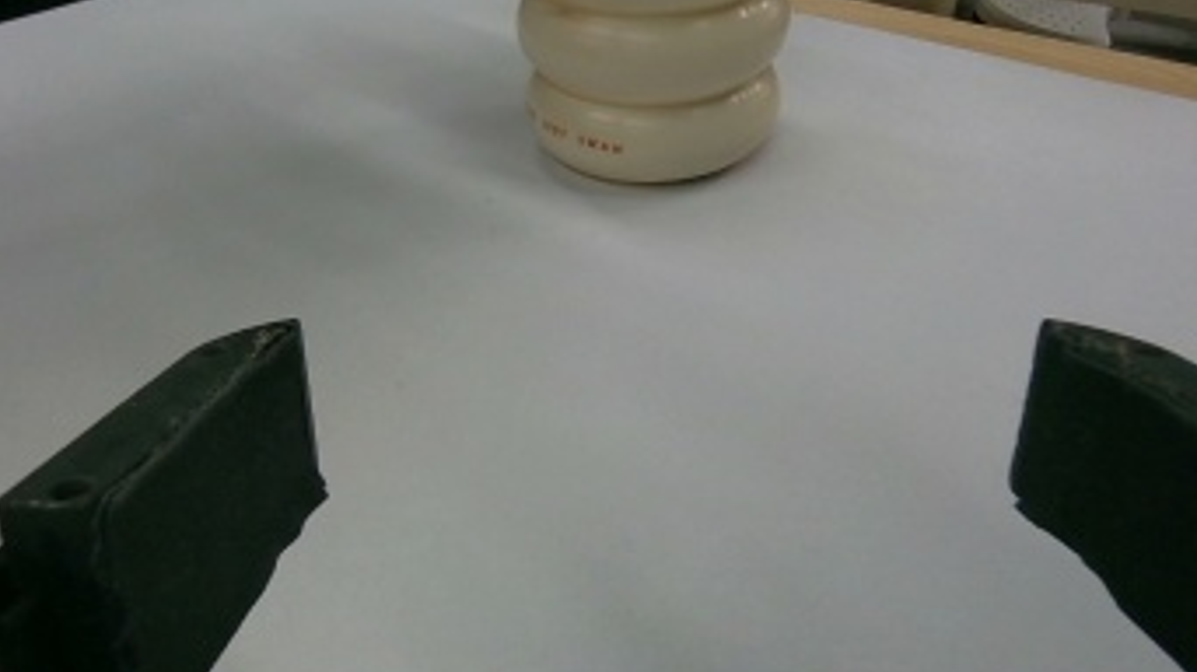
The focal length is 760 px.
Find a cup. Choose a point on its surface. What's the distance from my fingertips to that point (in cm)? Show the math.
Where the fingertips would meet: at (653, 344), depth ≈ 11.2 cm
Cup: at (652, 12), depth ≈ 24.8 cm
Ahead = object depth - fingertip depth = 24.8 - 11.2 = 13.6 cm
Right of the fingertips ≈ 1.1 cm
Down from the fingertips ≈ -10.1 cm
Distance = sqrt(ahead^2 + right^2 + down^2) = sqrt(13.6^2 + 1.1^2 + (-10.1)^2) = 17.0 cm
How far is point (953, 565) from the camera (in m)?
0.168
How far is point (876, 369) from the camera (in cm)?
21.4
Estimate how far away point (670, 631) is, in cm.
16.0
